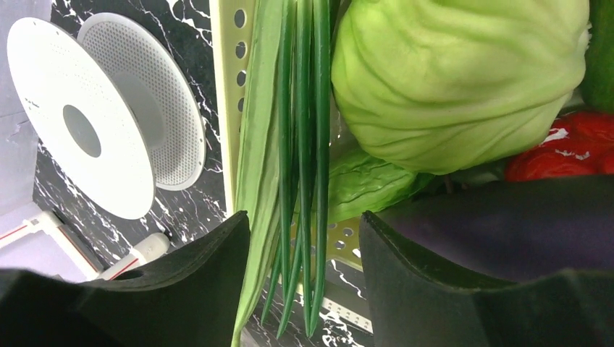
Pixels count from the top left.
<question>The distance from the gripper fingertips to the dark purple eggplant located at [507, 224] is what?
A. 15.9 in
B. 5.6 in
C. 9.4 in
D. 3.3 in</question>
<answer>D</answer>
